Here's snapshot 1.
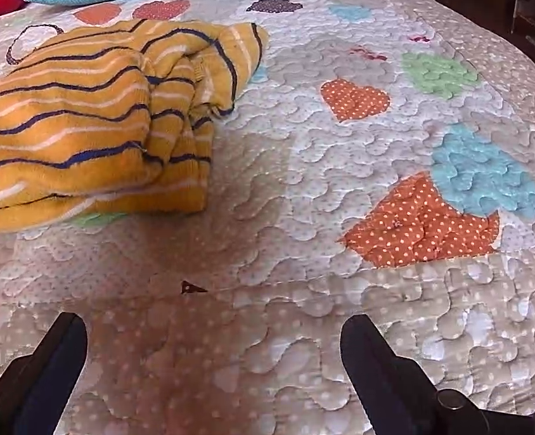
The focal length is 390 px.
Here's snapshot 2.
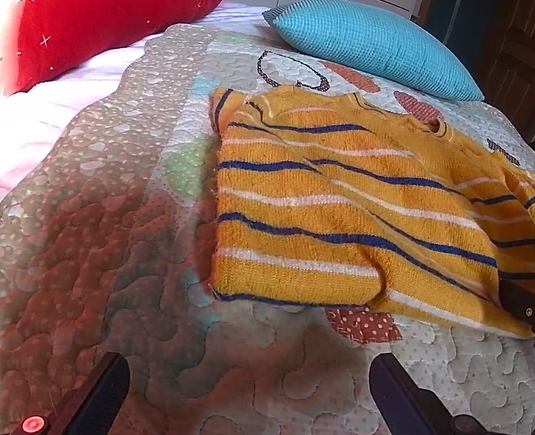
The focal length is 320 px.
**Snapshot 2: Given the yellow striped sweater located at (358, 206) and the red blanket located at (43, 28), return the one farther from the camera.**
The red blanket.

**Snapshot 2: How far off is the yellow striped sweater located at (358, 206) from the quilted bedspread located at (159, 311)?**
0.108 m.

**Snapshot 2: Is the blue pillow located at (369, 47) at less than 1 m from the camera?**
Yes.

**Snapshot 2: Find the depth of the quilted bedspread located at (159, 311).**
0.138 m.

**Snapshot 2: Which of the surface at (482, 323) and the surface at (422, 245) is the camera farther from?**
The surface at (422, 245).

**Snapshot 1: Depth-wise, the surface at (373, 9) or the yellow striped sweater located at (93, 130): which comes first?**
The yellow striped sweater located at (93, 130).

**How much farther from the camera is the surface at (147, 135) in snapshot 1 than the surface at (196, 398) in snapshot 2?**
0.098 m.

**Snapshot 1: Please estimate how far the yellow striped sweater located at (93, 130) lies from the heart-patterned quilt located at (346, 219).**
0.151 m.

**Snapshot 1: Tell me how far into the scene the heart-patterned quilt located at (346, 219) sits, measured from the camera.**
0.217 m.

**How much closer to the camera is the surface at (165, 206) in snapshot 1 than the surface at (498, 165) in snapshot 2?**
0.060 m.

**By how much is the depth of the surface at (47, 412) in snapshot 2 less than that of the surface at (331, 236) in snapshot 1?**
0.120 m.

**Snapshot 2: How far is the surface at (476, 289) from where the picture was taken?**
0.167 m.

